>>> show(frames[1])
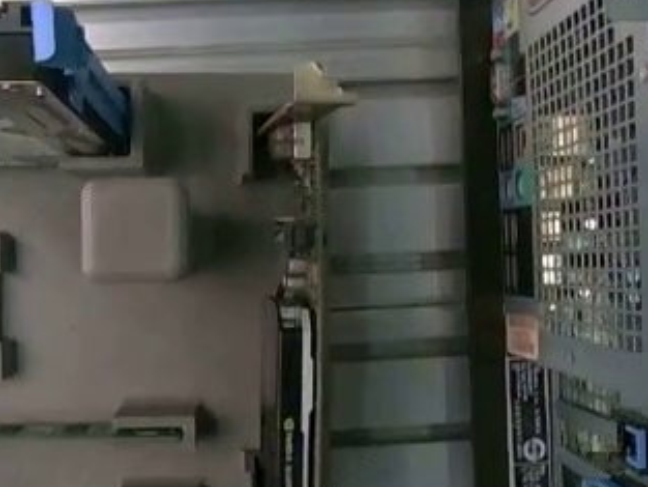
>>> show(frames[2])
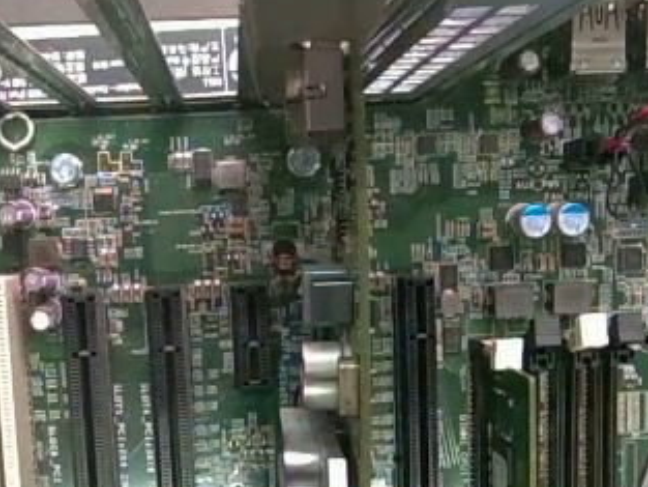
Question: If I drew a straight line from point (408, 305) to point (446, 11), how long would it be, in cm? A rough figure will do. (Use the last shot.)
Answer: 10 cm

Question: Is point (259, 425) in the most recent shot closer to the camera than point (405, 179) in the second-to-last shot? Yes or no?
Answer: yes

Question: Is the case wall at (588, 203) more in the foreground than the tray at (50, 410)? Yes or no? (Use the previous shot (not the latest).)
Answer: yes

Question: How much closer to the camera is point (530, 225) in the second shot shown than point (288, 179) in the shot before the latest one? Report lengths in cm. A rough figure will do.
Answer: 17 cm

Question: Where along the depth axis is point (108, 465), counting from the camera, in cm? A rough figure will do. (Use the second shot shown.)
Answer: 20 cm

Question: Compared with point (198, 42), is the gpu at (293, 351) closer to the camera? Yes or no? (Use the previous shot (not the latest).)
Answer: yes

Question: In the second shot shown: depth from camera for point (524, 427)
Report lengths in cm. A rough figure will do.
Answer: 19 cm

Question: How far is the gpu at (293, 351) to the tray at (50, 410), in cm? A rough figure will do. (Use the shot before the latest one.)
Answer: 13 cm

